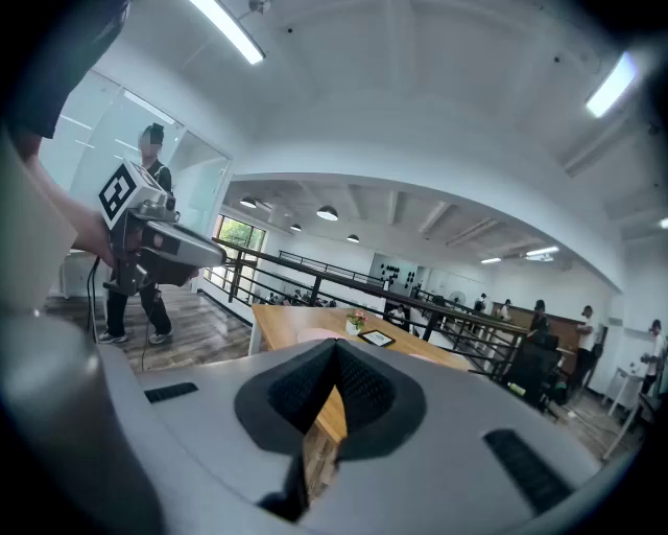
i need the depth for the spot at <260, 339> Maybe 0.80 m.
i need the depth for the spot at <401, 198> It's roughly 4.28 m from the lens.
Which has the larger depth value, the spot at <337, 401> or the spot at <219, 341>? The spot at <219, 341> is the more distant one.
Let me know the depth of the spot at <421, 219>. That's 5.02 m.
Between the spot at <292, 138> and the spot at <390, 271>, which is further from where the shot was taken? The spot at <390, 271> is further.
